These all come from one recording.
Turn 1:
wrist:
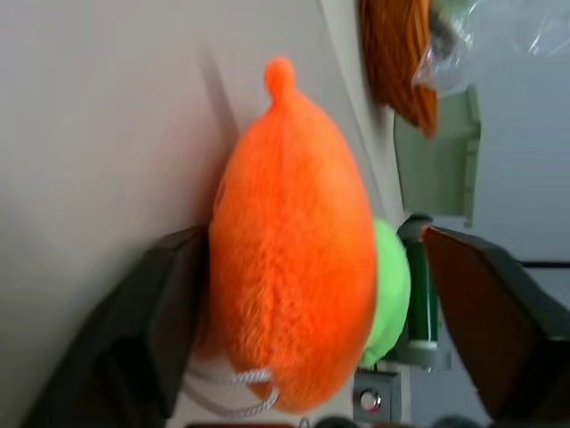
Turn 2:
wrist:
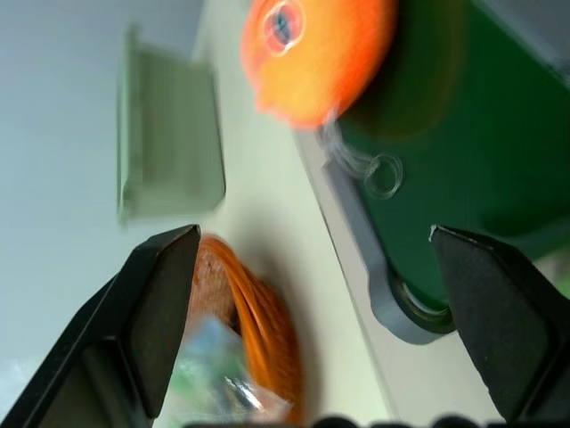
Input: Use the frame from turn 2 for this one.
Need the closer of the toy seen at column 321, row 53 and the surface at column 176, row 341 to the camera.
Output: I'd say the surface at column 176, row 341.
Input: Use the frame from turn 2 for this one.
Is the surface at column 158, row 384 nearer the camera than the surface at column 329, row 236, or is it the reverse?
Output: Closer: the surface at column 158, row 384
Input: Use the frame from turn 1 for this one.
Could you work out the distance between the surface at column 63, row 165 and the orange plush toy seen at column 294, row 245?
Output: I'd say 4.9 centimeters.
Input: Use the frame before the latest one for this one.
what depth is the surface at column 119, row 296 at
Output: Roughly 6.5 centimeters from the viewpoint.
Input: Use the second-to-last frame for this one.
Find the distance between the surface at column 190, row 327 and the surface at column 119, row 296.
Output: Somewhere around 2.0 centimeters.
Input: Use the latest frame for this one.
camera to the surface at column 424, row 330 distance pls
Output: Its depth is about 13.9 centimeters.
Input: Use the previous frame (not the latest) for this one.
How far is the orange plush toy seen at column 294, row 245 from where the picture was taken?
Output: 7.8 centimeters.
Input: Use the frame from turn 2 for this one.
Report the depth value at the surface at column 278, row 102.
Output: 18.8 centimeters, roughly.
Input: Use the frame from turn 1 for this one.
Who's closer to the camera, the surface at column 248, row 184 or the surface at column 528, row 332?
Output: The surface at column 528, row 332 is closer.
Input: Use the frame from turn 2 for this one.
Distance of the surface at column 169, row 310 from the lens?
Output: Around 7.6 centimeters.
